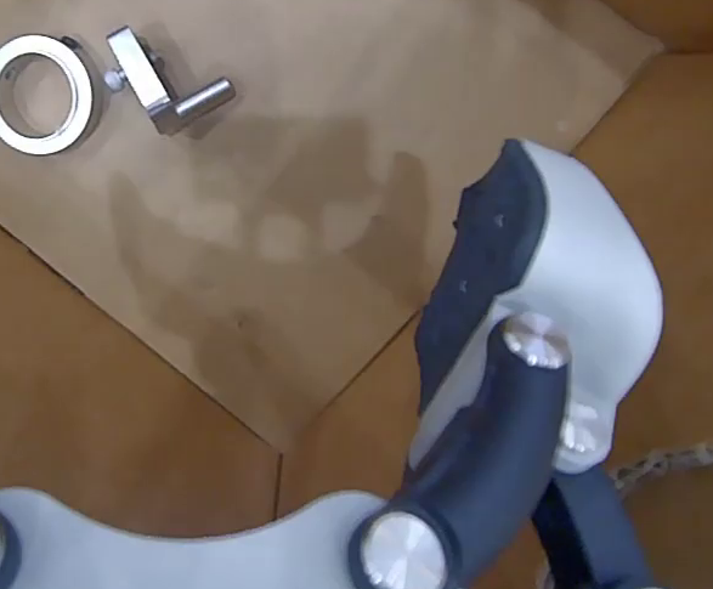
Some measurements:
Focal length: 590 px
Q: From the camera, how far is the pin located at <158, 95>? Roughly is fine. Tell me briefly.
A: 20 cm from the camera.
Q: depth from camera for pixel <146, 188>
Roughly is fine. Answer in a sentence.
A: That's 23 cm.
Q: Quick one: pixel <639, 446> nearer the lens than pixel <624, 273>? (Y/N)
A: N
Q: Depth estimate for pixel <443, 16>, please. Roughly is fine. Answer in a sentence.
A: It's about 21 cm away.
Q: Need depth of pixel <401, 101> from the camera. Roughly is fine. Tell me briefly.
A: Maybe 22 cm.
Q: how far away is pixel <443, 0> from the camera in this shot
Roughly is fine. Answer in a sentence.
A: The depth is 21 cm.
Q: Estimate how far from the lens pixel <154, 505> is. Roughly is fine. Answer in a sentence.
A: The camera is 20 cm from pixel <154, 505>.
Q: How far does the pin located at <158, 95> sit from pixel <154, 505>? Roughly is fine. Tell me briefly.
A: roughly 14 cm
